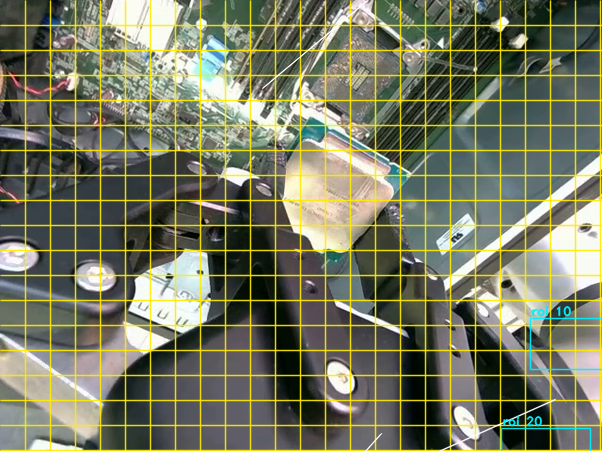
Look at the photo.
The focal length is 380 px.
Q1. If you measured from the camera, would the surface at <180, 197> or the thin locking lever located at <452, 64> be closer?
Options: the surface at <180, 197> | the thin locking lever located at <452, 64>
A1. the surface at <180, 197>

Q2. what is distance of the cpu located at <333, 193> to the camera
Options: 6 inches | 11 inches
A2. 6 inches

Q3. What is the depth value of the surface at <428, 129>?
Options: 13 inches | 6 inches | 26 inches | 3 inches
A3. 13 inches

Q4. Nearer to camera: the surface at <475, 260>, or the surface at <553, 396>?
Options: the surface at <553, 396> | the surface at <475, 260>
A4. the surface at <553, 396>

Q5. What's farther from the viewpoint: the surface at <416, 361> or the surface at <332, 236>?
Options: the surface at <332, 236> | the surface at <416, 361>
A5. the surface at <332, 236>

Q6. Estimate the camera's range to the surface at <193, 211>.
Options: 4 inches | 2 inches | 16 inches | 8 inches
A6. 4 inches

